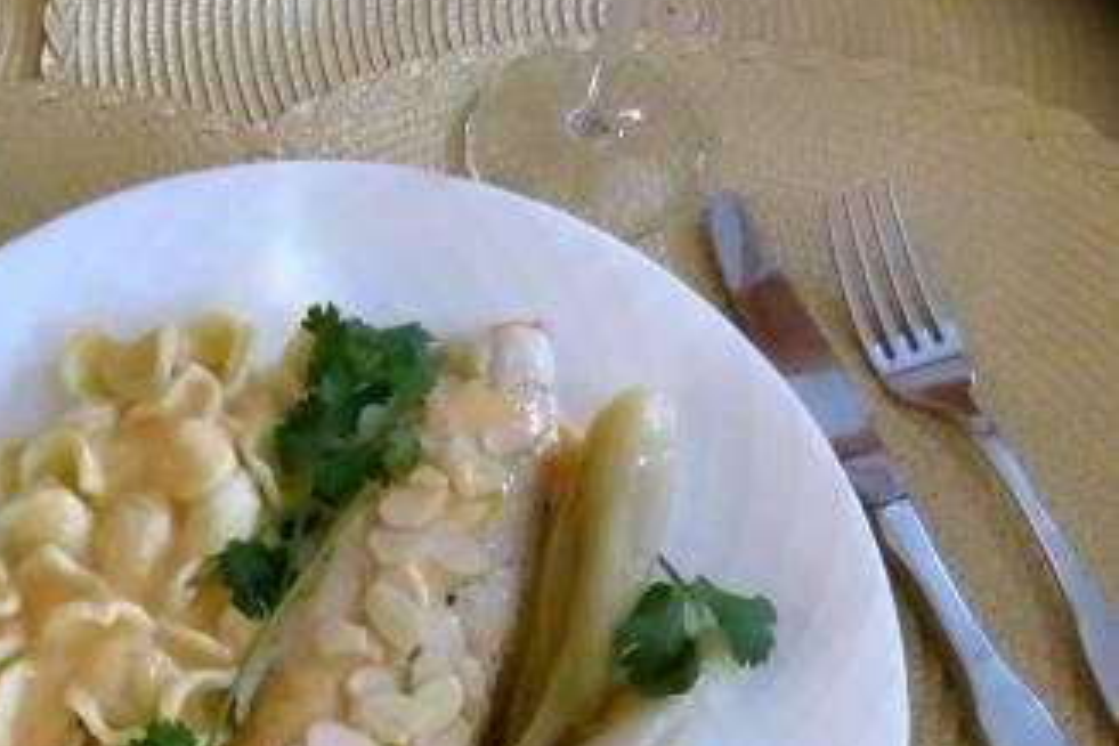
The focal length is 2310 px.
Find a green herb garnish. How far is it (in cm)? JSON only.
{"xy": [333, 446], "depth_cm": 52.5}
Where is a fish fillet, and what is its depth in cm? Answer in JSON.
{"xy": [367, 720], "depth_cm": 49.6}
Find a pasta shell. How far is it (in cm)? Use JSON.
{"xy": [25, 730], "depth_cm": 50.5}
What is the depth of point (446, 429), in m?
0.52
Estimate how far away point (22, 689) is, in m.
0.51
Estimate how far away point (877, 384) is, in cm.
56.9
